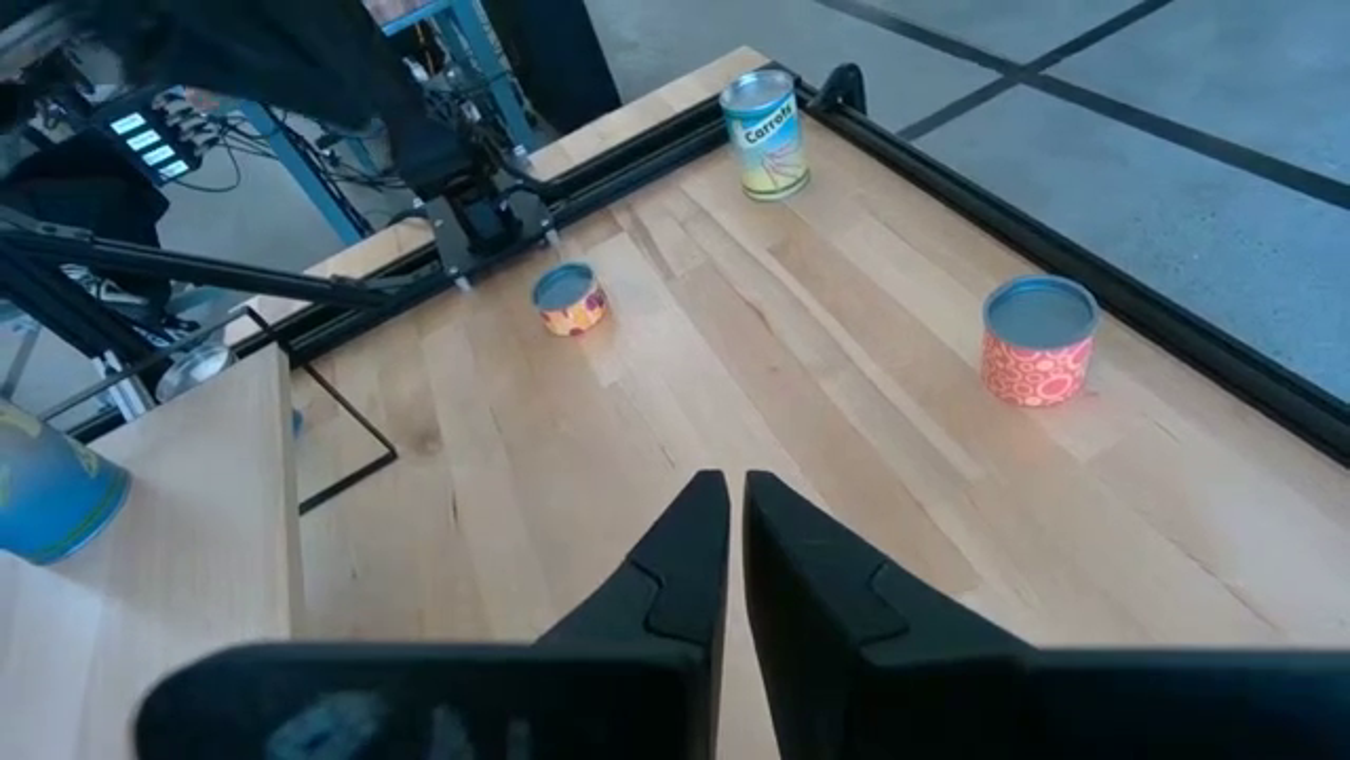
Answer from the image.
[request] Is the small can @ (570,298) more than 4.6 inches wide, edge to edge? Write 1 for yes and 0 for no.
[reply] 0
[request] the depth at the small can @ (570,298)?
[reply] 60.8 centimetres.
